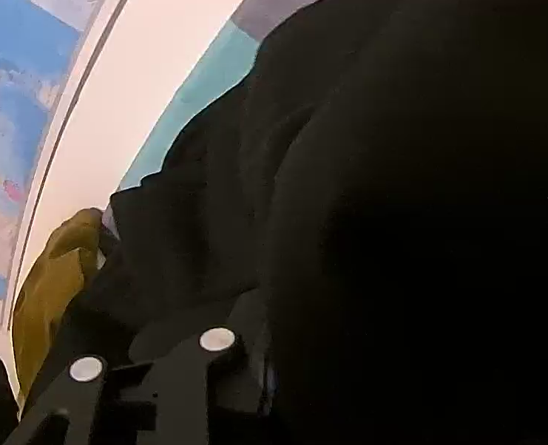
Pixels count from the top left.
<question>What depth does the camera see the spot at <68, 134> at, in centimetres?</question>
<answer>From the lens, the spot at <68, 134> is about 49.3 cm away.</answer>
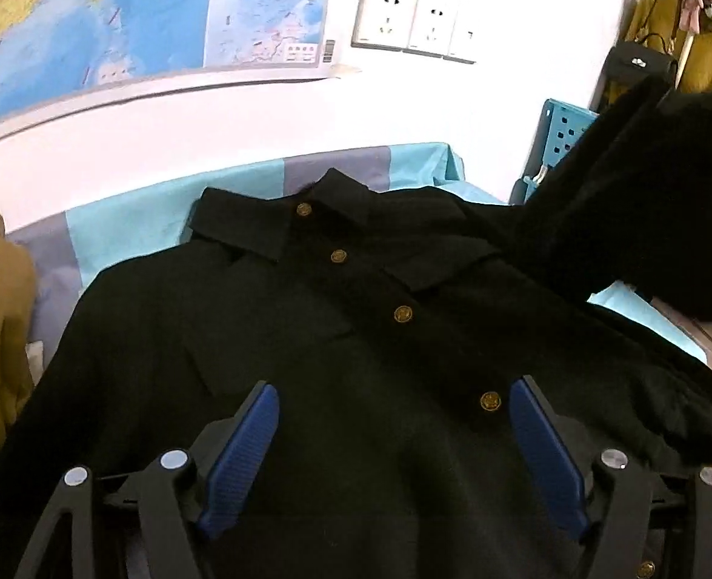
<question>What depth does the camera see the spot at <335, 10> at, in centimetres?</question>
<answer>From the lens, the spot at <335, 10> is about 32.1 cm away.</answer>
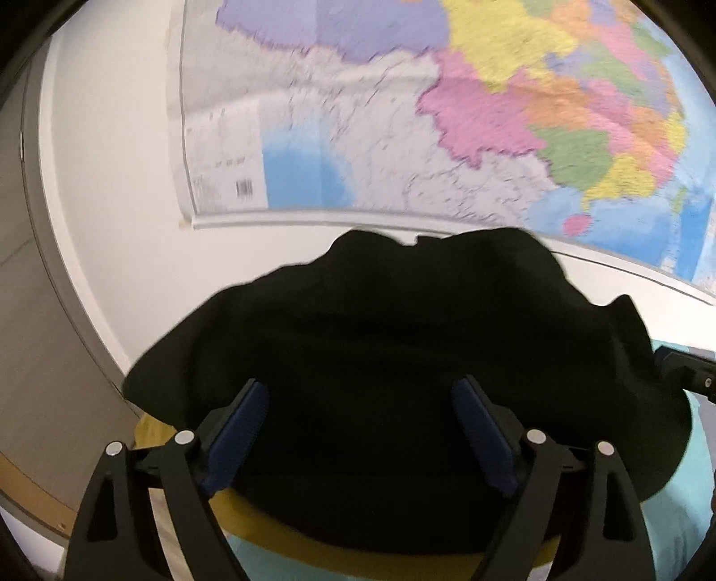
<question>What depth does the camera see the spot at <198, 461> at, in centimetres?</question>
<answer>From the lens, the spot at <198, 461> is about 6.7 cm away.</answer>
